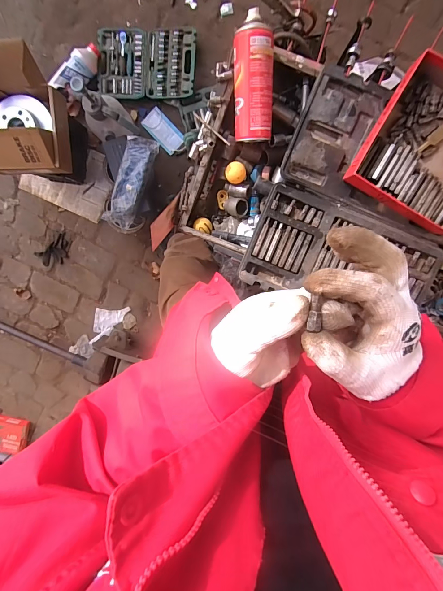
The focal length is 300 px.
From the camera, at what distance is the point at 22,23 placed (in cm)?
119.4

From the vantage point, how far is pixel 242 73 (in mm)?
496

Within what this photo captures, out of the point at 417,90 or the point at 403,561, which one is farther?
the point at 417,90

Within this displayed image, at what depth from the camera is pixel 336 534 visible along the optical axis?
0.173m

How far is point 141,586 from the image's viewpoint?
0.133m

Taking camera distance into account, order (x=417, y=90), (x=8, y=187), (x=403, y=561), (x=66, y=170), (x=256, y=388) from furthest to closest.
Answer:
(x=8, y=187)
(x=66, y=170)
(x=417, y=90)
(x=256, y=388)
(x=403, y=561)

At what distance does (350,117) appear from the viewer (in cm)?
51.6

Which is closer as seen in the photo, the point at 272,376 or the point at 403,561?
the point at 403,561

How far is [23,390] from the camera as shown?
139.6 cm

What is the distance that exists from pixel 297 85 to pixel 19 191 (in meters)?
1.238

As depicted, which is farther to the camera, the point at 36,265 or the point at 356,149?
the point at 36,265

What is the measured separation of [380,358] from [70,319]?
4.526 feet

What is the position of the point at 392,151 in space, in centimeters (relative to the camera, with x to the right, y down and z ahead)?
(28.3, -23.8, 49.9)

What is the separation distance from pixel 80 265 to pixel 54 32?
920 millimetres

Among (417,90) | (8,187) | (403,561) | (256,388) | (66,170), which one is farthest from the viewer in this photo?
(8,187)

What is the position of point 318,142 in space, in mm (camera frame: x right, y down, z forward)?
(169, -266, 526)

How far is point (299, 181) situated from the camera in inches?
21.36

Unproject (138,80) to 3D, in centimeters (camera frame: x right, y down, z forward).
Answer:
(-31.8, -82.6, 116.1)

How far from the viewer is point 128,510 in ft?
0.506

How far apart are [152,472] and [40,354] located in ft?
4.771

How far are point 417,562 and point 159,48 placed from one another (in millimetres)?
1484

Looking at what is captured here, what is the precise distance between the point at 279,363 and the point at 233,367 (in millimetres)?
52

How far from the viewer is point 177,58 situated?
3.707 ft
